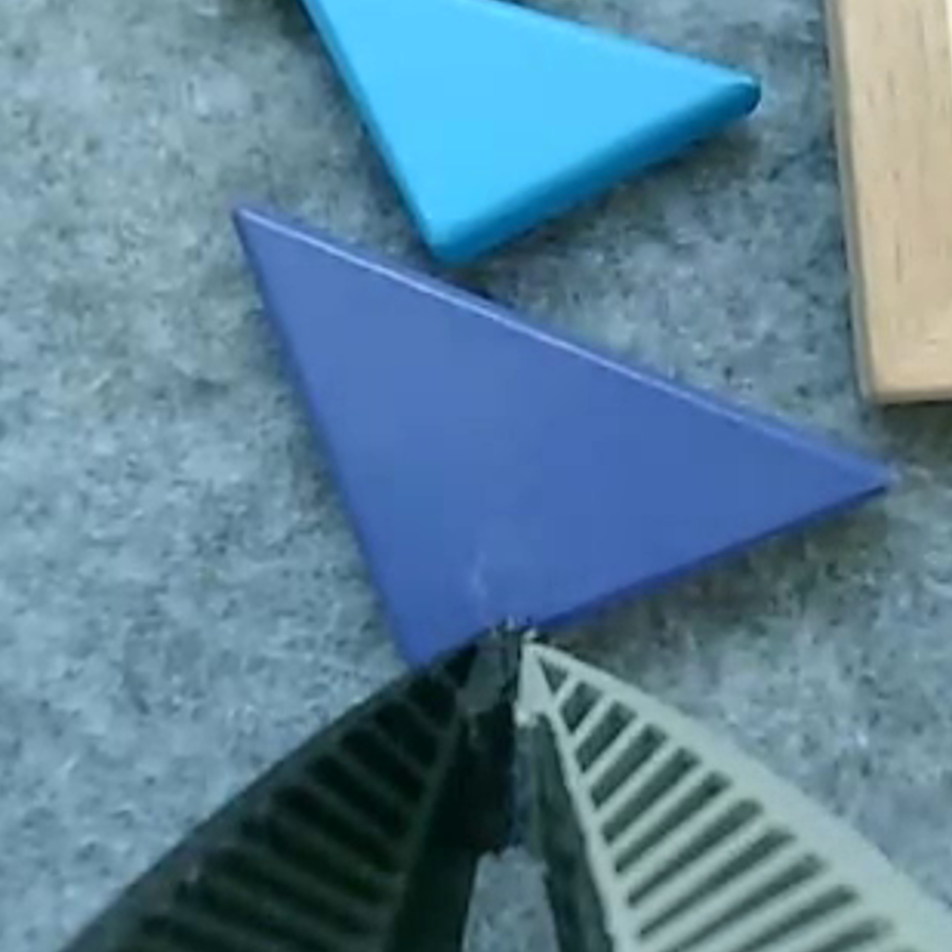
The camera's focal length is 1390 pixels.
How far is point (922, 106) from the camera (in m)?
0.125
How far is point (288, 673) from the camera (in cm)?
13.3
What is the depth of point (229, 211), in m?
0.136
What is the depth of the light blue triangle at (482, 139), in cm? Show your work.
Actual size ≈ 2.5 cm
Edges: (445, 263), (523, 6)
Size in the image = √((523 − 445)² + (263 − 6)²) = 269 px
Distance = focal length × actual size ÷ size in the image = 1390 × 2.5 ÷ 269 = 12.9 cm
